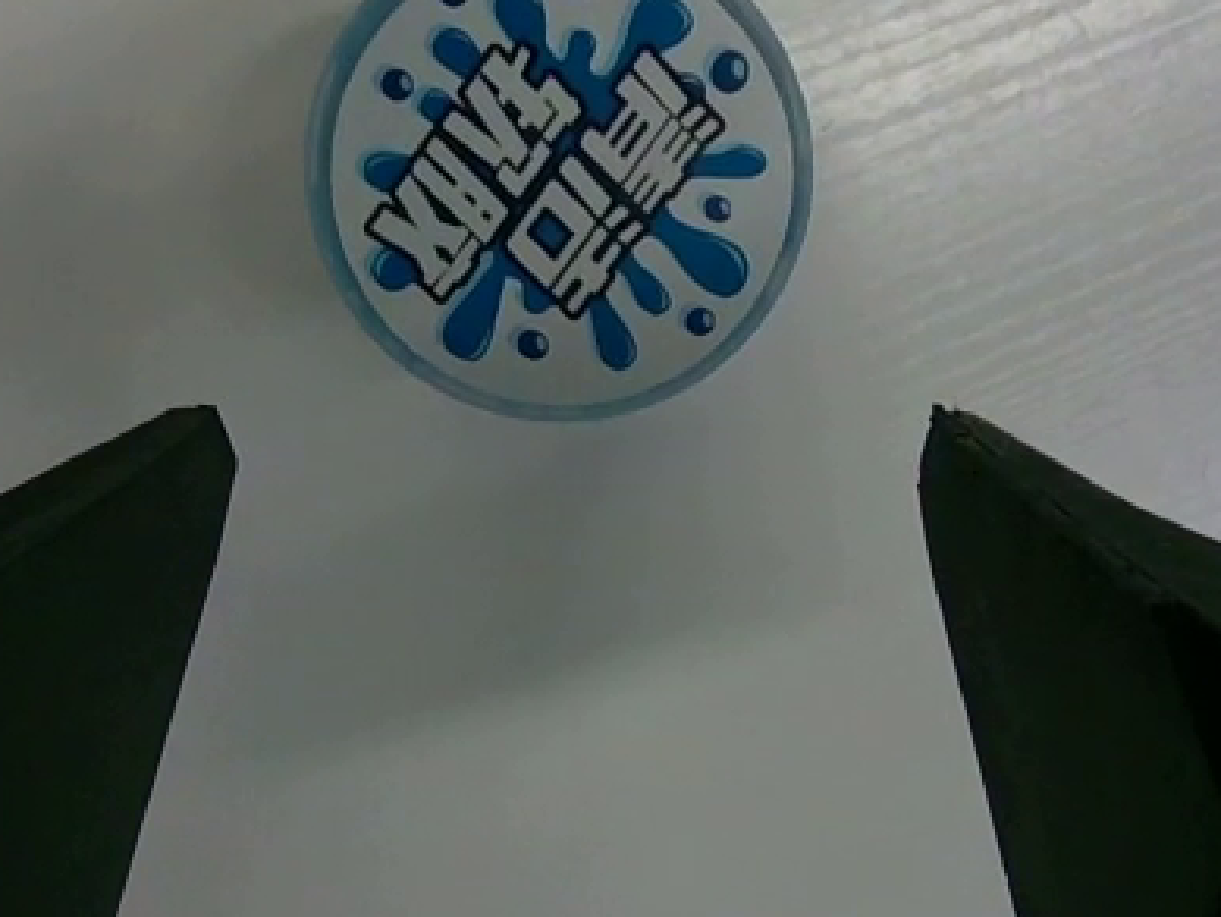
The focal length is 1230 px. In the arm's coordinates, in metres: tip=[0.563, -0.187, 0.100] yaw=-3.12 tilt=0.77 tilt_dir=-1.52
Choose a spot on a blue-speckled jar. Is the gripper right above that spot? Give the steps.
Blue-speckled jar: pixel (560, 168)
Spot straight below the gripper: (567, 421)
Error right in the image ≈ 0.000 m
Error up in the image ≈ 0.032 m
Image right, in the arm's axes = (cos(yaw), sin(yaw)) = (cos(-3.12), sin(-3.12)) = (-1.000, -0.022)
Image up, in the arm's axes = (-sin(yaw), cos(yaw)) = (0.022, -1.000)
Move = error right × image right + error up × image up = 0.000 × (-1.000, -0.022) + 0.032 × (0.022, -1.000) = (0.001, -0.032) m
New position = tip + move = (0.563, -0.187) + (0.001, -0.032) = (0.564, -0.219) m
Length of the move = √(0.001² + (-0.032)²) = 0.032 m
Lined up (within 0.02 m)? 0.032 ≥ 0.02, so no
